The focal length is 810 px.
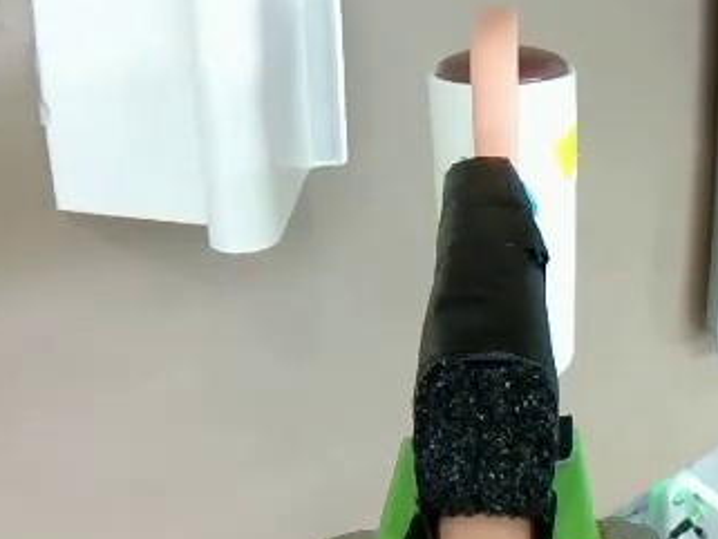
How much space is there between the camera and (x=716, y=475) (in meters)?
0.860

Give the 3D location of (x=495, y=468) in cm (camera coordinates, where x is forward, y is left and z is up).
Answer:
(10.7, -1.8, -2.7)

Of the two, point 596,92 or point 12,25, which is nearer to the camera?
point 12,25

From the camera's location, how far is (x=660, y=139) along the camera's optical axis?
51.3 centimetres

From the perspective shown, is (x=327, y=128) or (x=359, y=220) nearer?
(x=327, y=128)

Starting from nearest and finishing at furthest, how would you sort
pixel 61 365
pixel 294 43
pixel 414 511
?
pixel 414 511 → pixel 294 43 → pixel 61 365

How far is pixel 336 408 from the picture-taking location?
0.445m

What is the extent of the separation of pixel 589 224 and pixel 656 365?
15.9 centimetres

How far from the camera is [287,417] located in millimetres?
430

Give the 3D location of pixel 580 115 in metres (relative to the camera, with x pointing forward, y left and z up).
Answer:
(0.469, -0.133, 0.094)

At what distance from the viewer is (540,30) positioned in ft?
1.422

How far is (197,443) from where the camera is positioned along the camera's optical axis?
0.407 meters

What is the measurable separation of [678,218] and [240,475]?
0.352 m

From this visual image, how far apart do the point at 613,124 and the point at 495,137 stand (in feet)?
1.135

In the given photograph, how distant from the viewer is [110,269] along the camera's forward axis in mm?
356

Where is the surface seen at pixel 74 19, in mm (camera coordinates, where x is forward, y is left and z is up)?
(293, 112, 96)

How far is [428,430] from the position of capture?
10.8cm

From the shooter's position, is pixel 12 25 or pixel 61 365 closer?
pixel 12 25

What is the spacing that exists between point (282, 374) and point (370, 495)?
0.111m

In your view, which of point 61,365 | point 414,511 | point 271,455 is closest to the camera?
point 414,511

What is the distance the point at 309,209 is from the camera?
0.398m

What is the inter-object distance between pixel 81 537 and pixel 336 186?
224mm

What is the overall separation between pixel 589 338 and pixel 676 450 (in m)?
0.193
